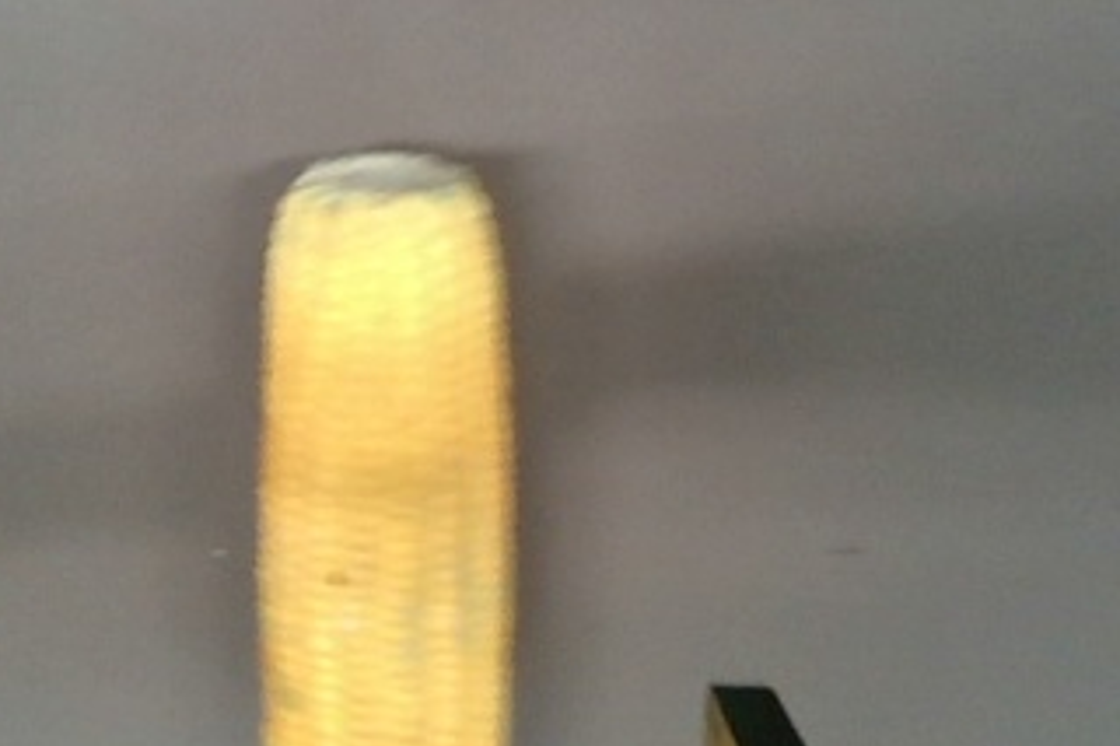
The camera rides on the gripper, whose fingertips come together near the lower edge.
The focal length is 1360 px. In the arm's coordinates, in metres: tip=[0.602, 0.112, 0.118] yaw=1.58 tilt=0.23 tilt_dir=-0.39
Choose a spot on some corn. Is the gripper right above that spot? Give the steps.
Corn: pixel (390, 534)
Where the gripper would land: (381, 418)
Error right in the picture: about 0.002 m
Error up in the picture: about -0.022 m
Picture right, in the arm's axes = (cos(yaw), sin(yaw)) = (cos(1.58), sin(1.58)) = (-0.009, 1.000)
Picture up, in the arm's axes = (-sin(yaw), cos(yaw)) = (-1.000, -0.009)
Move = error right * picture right + error up * picture up = 0.002 * (-0.009, 1.000) + (-0.022) * (-1.000, -0.009) = (0.022, 0.002) m
New position = tip + move = (0.602, 0.112) + (0.022, 0.002) = (0.624, 0.114) m
Distance to move = sqrt(0.022^2 + 0.002^2) = 0.022 m
Lined up (within 0.02 m)? 0.022 >= 0.02, so no
